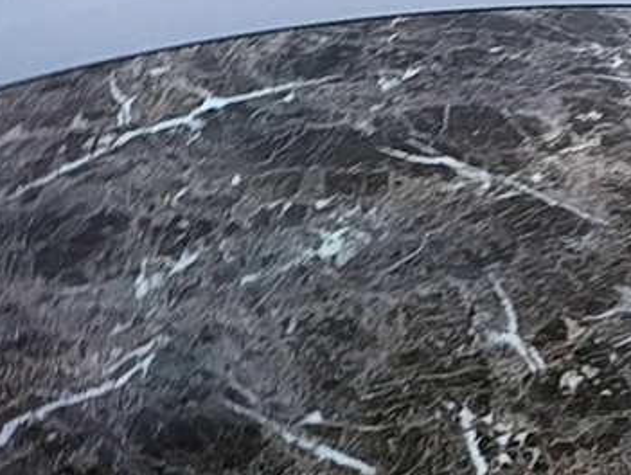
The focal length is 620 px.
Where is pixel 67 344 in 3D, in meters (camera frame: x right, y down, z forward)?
(-0.140, 0.058, 0.326)

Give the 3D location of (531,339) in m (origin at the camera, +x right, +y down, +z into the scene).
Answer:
(0.123, 0.058, 0.335)

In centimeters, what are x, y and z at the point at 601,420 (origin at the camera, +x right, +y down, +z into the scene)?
(15.5, 10.0, 30.2)

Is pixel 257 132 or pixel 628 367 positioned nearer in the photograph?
pixel 628 367

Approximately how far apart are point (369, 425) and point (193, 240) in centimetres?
15.6

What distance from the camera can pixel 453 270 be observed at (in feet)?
1.20

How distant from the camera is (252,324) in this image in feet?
1.11

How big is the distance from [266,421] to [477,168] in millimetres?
233

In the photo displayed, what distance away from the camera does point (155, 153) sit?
1.388 feet

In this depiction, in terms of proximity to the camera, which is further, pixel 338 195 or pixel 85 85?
pixel 85 85

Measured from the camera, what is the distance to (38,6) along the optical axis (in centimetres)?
46.4

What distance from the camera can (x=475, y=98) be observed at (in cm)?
47.6

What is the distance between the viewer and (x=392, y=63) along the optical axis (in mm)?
502

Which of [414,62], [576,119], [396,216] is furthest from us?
[414,62]

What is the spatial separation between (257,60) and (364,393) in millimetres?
301

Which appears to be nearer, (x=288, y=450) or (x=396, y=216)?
(x=288, y=450)

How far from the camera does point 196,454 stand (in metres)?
0.29

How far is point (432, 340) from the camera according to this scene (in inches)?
13.13

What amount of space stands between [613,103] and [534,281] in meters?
0.23

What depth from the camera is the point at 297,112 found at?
1.493ft

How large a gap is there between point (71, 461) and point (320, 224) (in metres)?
0.20

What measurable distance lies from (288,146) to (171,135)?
0.09m

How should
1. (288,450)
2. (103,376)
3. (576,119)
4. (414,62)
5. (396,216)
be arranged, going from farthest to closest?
(414,62) → (576,119) → (396,216) → (103,376) → (288,450)
